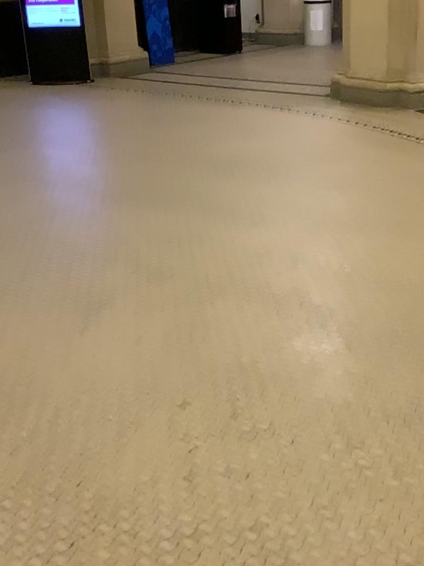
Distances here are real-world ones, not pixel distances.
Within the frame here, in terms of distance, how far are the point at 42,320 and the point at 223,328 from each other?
0.79 meters

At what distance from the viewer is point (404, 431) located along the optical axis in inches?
110

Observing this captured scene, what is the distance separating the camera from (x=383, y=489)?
250cm

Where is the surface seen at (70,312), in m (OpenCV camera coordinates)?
(-0.62, 0.13, 3.89)

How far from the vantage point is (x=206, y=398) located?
310 centimetres

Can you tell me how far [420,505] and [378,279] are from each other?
174cm

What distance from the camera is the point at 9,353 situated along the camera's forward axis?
353cm

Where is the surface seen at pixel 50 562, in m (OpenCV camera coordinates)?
(-0.42, 0.72, 2.30)

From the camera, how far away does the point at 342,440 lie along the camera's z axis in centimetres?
278

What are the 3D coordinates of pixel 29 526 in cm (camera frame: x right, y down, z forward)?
(-50, 67, 245)

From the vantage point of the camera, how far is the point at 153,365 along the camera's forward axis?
3360 mm

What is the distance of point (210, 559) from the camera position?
2269 millimetres

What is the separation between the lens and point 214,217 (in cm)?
501

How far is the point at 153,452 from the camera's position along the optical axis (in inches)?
110
